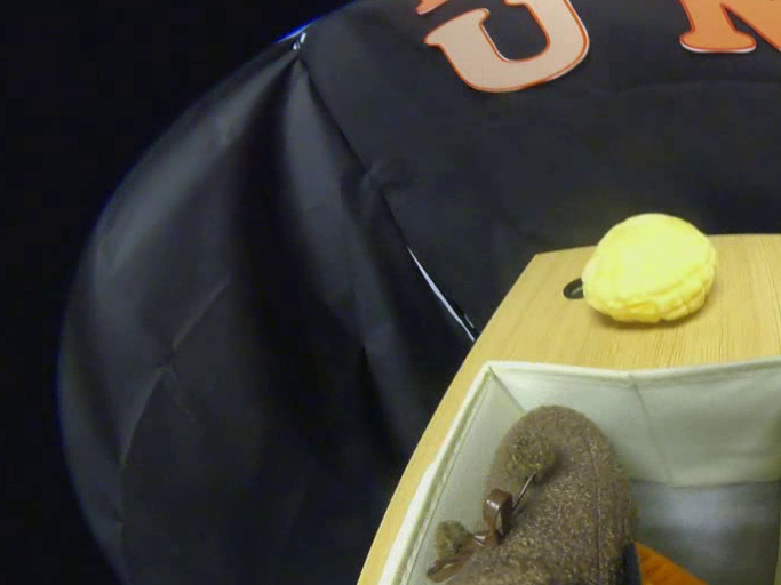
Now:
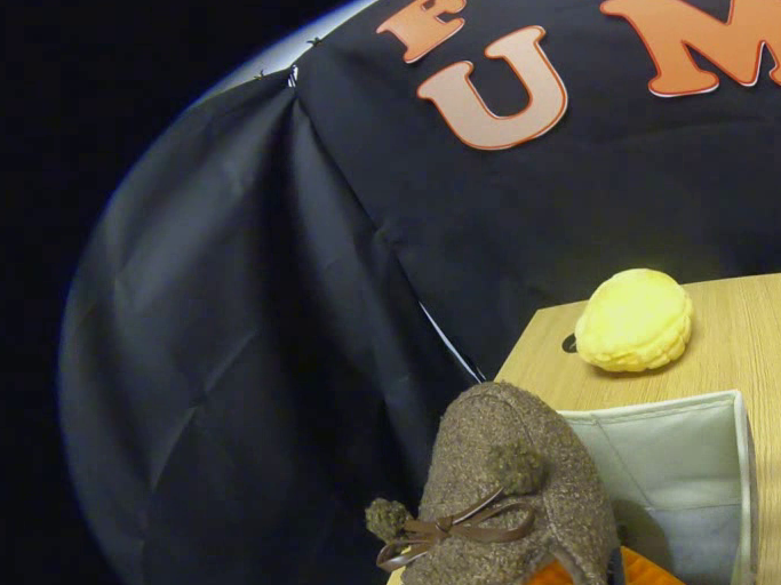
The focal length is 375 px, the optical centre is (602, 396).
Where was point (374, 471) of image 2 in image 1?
[352, 424]
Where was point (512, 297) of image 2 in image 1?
[507, 239]
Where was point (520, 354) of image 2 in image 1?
[516, 300]
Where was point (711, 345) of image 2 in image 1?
[732, 300]
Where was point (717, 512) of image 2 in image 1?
[754, 487]
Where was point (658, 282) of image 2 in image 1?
[679, 229]
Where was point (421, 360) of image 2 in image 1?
[404, 306]
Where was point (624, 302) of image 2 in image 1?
[642, 247]
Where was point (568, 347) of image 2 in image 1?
[572, 293]
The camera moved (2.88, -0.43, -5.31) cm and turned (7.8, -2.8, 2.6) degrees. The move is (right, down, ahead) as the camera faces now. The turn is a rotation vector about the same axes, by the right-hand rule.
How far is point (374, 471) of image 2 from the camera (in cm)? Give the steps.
Same point in image 1: (352, 424)
Lens distortion: too large to triangulate
Depth by eye ≈ 74.0 cm
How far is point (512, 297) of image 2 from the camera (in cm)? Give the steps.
Same point in image 1: (507, 239)
Lens distortion: too large to triangulate
Depth by eye ≈ 84.7 cm
